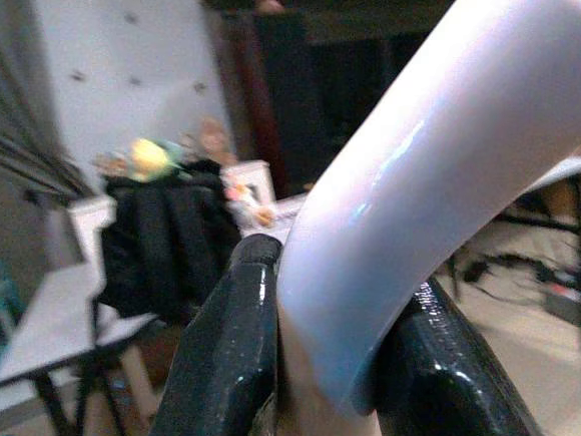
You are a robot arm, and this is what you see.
Prompt: the camera and the surface at (347, 425) less than 9.9 cm apart? (Y/N)
Response: Y.

Prompt: In this image, is the surface at (344, 327) over 11 cm away from the camera? (Y/N)
Response: N.

Prompt: please estimate depth for the surface at (409, 293)
Reply in plain English.
Response: The depth is 6.3 cm.

Prompt: Let me know the depth of the surface at (318, 308). Reply in plain English.
Response: Estimated at 6.3 cm.

Prompt: Please report the distance between the lens and the surface at (325, 214). Reply in plain English.
Response: 6.3 cm.

Prompt: From this vantage point, how far off is the surface at (345, 350)? Reply in plain English.
Response: Looks like 6.4 cm.

Prompt: Distance of the surface at (434, 294) from the lens? Reply in plain English.
Response: That's 6.7 cm.

